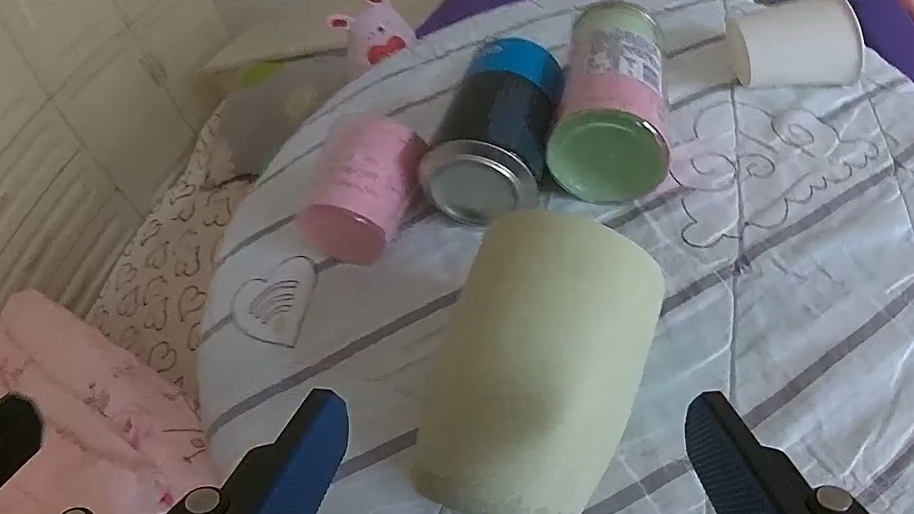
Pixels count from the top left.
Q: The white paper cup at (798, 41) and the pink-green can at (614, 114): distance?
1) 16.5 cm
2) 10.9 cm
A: 1) 16.5 cm
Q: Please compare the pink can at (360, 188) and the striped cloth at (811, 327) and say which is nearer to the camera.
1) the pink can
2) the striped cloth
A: 2) the striped cloth
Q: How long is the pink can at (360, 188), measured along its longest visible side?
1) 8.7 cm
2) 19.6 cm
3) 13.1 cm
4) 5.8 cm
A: 1) 8.7 cm
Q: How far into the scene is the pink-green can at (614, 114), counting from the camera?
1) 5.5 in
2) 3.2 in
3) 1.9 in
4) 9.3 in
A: 4) 9.3 in
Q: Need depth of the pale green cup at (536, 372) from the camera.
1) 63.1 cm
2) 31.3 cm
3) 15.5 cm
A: 3) 15.5 cm
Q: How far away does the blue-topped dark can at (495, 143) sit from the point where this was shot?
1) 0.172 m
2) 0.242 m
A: 2) 0.242 m
